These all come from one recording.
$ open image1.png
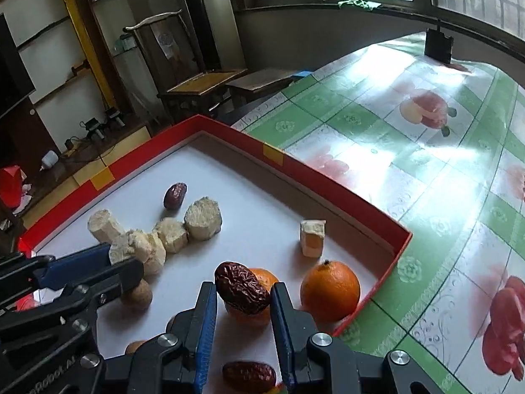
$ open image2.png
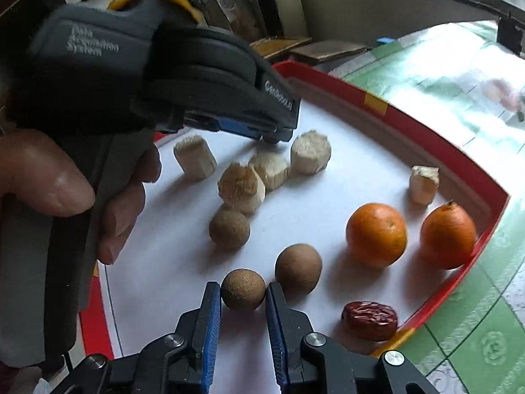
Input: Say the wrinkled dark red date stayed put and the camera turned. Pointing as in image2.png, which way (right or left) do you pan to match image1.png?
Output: Right.
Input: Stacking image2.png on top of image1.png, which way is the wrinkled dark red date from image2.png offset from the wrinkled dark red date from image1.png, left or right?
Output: Right.
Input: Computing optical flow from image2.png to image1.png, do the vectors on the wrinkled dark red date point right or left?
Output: Left.
